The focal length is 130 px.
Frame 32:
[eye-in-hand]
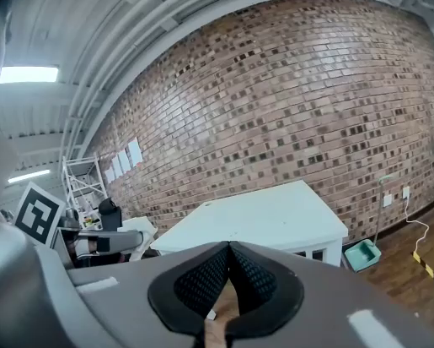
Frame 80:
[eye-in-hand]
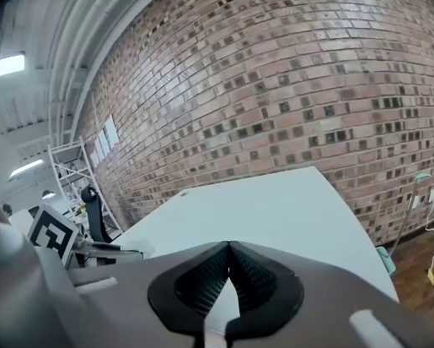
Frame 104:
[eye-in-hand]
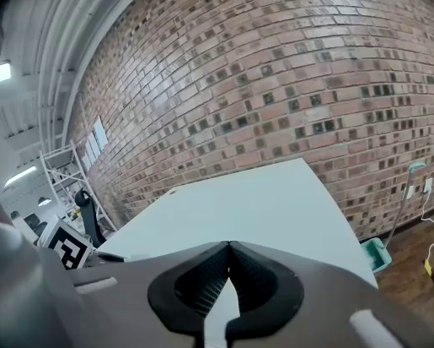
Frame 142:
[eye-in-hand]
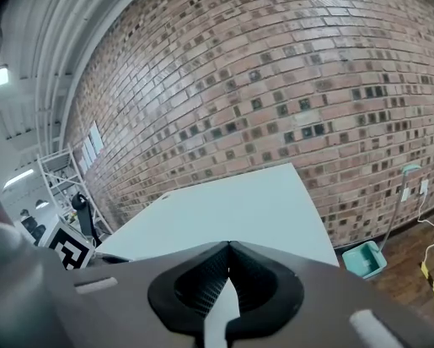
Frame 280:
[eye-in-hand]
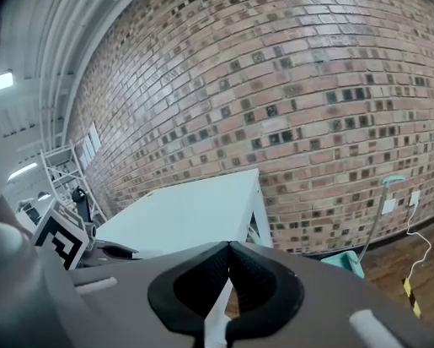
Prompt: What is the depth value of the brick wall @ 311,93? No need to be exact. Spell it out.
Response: three hundred seventy-six millimetres

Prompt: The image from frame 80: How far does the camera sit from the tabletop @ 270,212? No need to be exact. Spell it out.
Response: three hundred eleven millimetres

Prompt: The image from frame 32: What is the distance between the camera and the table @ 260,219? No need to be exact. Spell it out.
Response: four hundred seventy-seven millimetres

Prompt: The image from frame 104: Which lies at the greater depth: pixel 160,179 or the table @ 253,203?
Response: pixel 160,179

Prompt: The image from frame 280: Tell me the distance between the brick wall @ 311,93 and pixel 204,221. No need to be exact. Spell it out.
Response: six hundred three millimetres

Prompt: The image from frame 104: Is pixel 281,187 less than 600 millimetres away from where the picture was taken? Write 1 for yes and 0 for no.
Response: 1

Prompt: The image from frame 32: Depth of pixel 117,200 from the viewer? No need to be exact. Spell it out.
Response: one thousand eight hundred seventeen millimetres

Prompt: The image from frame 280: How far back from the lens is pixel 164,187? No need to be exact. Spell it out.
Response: eight hundred ninety-one millimetres

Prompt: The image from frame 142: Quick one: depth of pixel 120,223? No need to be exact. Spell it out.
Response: one thousand five hundred thirty-eight millimetres

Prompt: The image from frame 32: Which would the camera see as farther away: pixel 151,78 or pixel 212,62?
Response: pixel 151,78

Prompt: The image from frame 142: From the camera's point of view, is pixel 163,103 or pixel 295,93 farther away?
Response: pixel 163,103

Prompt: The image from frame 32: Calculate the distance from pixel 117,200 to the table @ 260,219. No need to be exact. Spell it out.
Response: two thousand two hundred seventy-eight millimetres

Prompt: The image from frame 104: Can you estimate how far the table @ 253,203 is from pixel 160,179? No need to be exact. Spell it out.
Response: seven hundred seventy-six millimetres

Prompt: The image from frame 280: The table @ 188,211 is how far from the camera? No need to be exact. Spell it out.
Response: three hundred ninety-seven millimetres

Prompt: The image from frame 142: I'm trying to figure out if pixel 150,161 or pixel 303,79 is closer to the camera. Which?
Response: pixel 303,79

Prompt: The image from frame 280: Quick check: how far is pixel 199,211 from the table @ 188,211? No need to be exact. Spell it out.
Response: forty-five millimetres

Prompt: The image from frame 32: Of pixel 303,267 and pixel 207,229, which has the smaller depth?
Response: pixel 303,267

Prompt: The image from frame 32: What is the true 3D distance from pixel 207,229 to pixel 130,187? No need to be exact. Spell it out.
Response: one thousand five hundred twenty-five millimetres

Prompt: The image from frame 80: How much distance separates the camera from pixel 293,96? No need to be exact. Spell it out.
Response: four hundred forty-nine millimetres

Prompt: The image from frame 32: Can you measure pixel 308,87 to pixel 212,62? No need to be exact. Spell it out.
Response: seven hundred sixty-seven millimetres

